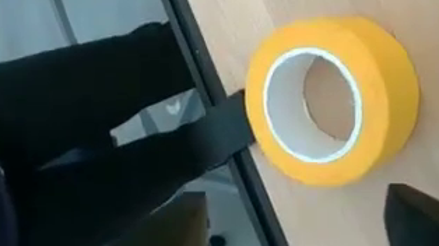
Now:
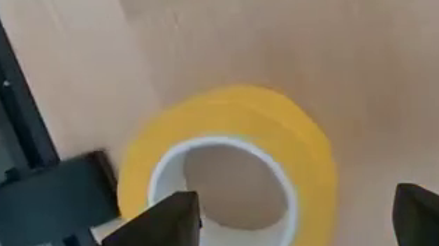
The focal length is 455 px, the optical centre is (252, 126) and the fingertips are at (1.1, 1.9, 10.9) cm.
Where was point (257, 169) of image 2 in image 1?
[338, 78]
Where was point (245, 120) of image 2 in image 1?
[320, 32]
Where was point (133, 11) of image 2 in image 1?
out of view
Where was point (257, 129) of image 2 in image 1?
[328, 38]
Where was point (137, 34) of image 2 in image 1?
out of view
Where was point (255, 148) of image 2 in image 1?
[327, 54]
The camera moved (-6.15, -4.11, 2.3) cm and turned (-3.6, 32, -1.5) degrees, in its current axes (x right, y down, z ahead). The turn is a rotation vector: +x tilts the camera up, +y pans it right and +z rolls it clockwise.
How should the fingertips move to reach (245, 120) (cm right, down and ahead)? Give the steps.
Match in image 1: (320, 32)
Lens distortion: small
Corrected for the turn = (320, 32) rotated by (3.6, -32, 1.5) degrees = (56, -9)
Disparity in x = 56 − 245 = -189 px
Pixels from centre = 56 − 252 = -196 px
Depth = (focal length × move right − pixels from centre × move ahead) / disparity = (455 × (-6.15) − (-196) × 2.3) / (-189) = (-2798.25 − (-450.8)) / (-189) = -2347.45 / (-189) = 12.4 cm
Right of the camera = (x − centre x) × depth / focal length = (245 − 252) × 12.4 / 455 = -0.2 cm
Down from the camera = (y − centre y) × depth / focal length = (120 − 126) × 12.4 / 455 = -0.2 cm
From the fingertips = (right, down, depth) − fingertips = (-0.2, -0.2, 12.4) − (1.1, 1.9, 10.9) = (-1.3, -2.1, 1.5) cm
Would closing now pinch that exact spot? no
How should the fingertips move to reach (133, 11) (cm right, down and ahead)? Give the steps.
Match in image 1: out of view, so can't triangulate
Depth by eye ≈ 14.5 cm
Right of the camera = (x − centre x) × depth / focal length = (133 − 252) × 14.5 / 455 = -3.8 cm
Down from the camera = (y − centre y) × depth / focal length = (11 − 126) × 14.5 / 455 = -3.7 cm
From the fingertips = (right, down, depth) − fingertips = (-3.8, -3.7, 14.5) − (1.1, 1.9, 10.9) = (-4.9, -5.6, 3.6) cm
Would closing now pinch that exact spot? no
